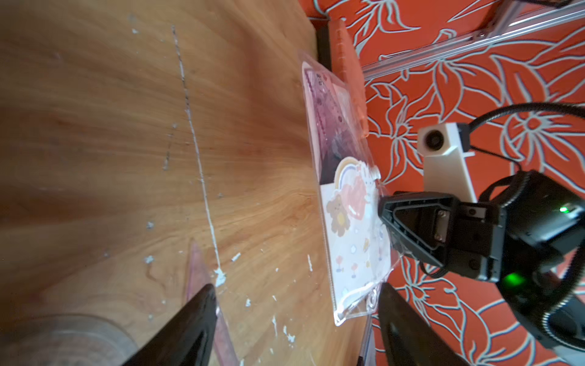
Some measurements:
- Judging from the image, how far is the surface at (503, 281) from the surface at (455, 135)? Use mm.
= 165
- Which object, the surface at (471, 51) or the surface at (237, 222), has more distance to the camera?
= surface at (471, 51)
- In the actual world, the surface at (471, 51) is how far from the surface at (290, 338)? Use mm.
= 805
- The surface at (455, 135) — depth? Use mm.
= 219
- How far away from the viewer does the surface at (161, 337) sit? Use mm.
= 65
